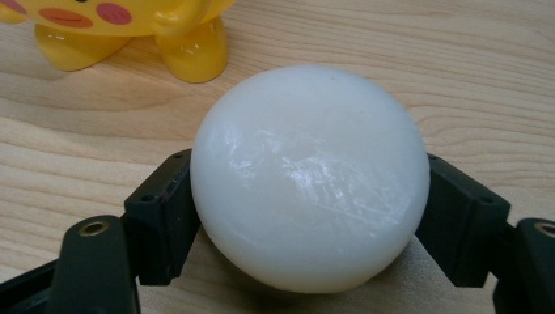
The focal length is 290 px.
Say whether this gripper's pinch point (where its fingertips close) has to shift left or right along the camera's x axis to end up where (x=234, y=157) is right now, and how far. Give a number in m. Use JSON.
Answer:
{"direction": "left", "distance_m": 0.019}

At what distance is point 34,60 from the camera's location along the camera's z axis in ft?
0.449

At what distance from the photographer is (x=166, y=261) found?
67 mm

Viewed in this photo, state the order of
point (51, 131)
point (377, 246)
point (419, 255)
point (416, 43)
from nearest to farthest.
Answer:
1. point (377, 246)
2. point (419, 255)
3. point (51, 131)
4. point (416, 43)

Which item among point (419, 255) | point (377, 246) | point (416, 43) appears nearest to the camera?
point (377, 246)

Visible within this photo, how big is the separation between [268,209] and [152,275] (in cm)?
3.3

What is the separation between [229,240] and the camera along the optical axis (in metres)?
0.065

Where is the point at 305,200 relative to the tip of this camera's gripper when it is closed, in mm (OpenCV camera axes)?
(-3, 3, -50)

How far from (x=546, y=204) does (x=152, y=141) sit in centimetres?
15.3

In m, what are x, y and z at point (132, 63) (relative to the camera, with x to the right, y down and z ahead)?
(-0.069, -0.045, 0.136)

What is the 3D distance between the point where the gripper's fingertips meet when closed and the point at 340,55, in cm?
6.6

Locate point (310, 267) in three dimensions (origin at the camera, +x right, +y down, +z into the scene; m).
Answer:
(0.007, 0.024, 0.061)

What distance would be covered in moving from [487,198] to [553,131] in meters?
0.089

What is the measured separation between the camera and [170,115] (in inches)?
4.81

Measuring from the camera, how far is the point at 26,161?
0.112 meters

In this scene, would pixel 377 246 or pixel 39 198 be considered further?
pixel 39 198

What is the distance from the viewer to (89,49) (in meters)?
0.129

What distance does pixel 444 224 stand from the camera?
7.4 centimetres

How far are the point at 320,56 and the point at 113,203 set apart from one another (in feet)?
0.362

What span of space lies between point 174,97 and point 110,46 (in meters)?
0.042

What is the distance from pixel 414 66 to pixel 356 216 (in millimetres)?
106

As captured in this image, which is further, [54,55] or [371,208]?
[54,55]

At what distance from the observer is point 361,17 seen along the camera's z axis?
15.3 centimetres

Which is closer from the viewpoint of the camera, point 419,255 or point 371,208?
point 371,208

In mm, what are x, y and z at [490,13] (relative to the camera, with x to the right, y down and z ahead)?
(117, -79, 156)

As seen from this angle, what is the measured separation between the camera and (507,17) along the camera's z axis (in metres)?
0.154

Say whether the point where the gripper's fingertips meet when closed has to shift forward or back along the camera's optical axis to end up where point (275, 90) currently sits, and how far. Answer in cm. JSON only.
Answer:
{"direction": "back", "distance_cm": 3.7}
